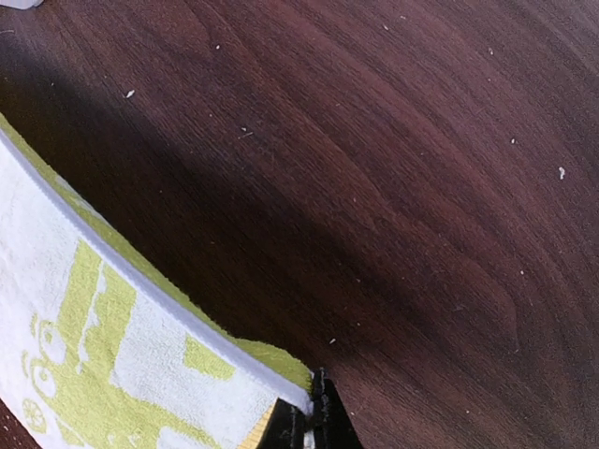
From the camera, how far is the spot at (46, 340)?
Roughly 13.8 centimeters.
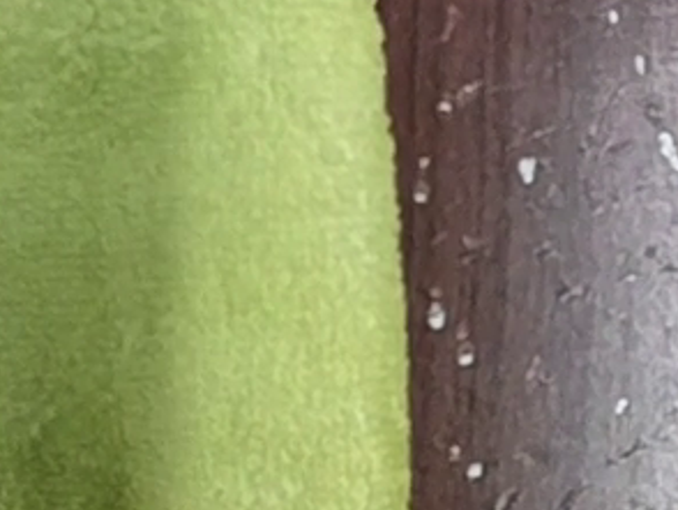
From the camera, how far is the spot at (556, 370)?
Roughly 9.9 centimeters.
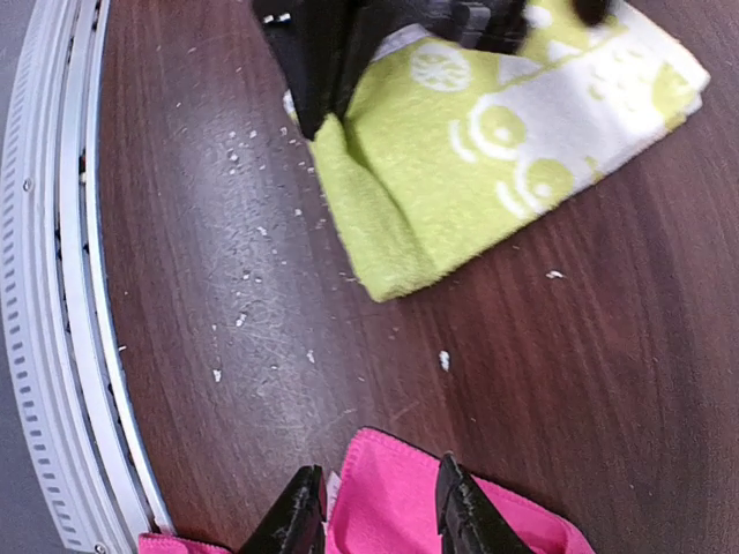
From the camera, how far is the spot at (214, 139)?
Roughly 20.5 centimeters.
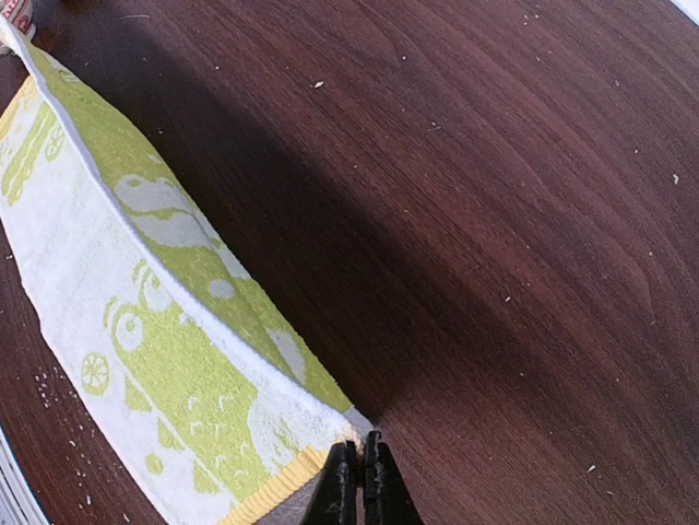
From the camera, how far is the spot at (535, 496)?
Roughly 15.1 centimeters.
